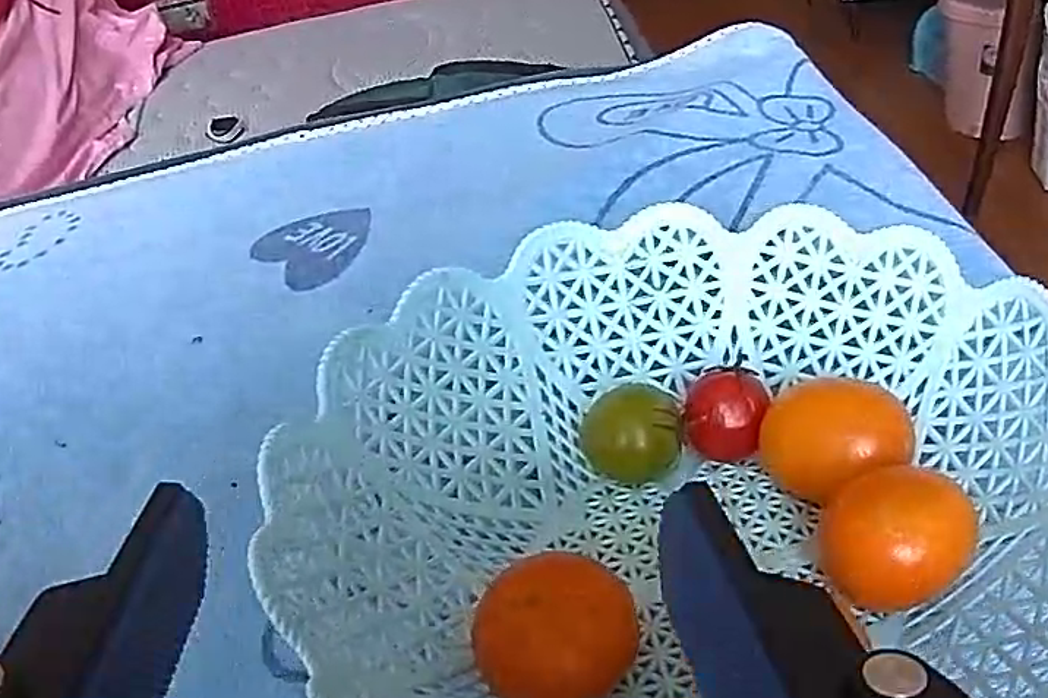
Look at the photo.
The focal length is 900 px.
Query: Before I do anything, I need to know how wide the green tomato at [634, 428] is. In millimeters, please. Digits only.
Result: 29
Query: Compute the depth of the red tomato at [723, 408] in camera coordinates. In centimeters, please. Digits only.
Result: 24.4
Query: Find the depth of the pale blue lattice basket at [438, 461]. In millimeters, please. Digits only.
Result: 250
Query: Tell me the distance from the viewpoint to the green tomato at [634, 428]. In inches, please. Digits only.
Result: 9.6
